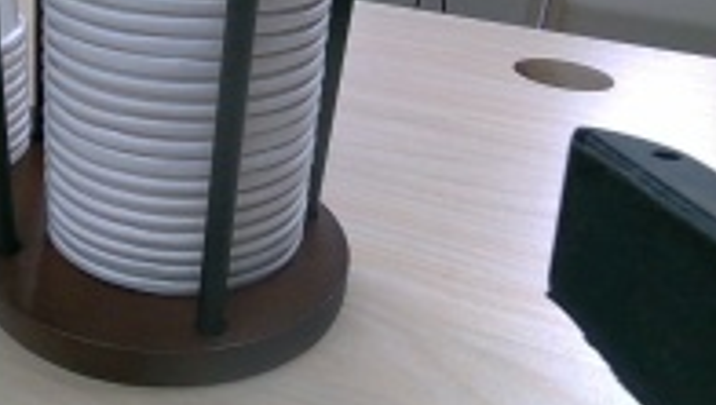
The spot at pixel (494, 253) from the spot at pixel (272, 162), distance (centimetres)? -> 9.9 centimetres
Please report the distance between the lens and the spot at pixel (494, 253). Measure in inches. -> 10.6 inches
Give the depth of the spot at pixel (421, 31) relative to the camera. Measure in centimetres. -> 48.8 centimetres
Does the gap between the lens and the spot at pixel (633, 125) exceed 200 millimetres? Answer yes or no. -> Yes
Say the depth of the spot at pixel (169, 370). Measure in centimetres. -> 18.8 centimetres
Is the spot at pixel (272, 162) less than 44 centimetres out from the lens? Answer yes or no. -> Yes
